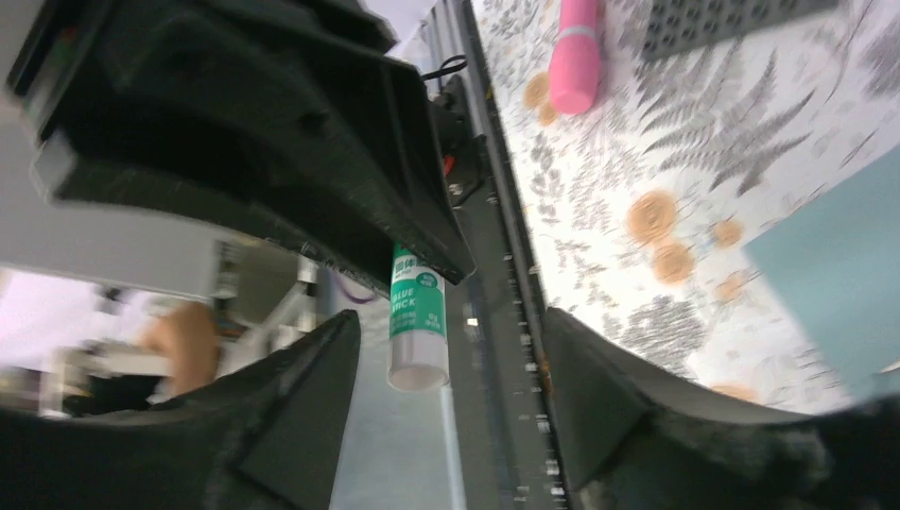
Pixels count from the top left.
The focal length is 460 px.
1. lateral offset of the glue stick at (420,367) from the gripper fingers? Roughly is fine. Use a full sentence.
I need to move sideways to line up with the glue stick, and the move is 0.01 meters left.
